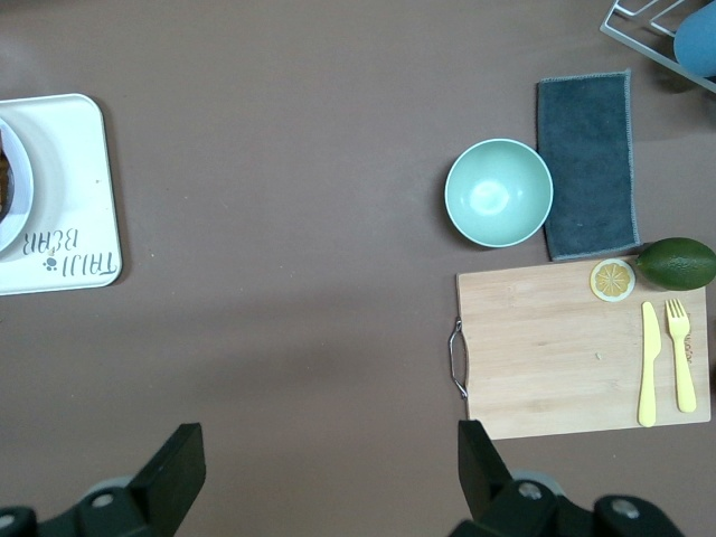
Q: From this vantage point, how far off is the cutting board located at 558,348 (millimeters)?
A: About 590 mm from the camera.
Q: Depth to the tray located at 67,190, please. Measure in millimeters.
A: 597 mm.
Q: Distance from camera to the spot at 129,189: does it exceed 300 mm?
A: Yes
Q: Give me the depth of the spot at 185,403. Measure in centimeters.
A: It's about 62 cm away.
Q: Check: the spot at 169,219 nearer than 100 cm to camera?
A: Yes
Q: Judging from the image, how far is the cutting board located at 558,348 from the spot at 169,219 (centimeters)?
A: I get 57 cm.
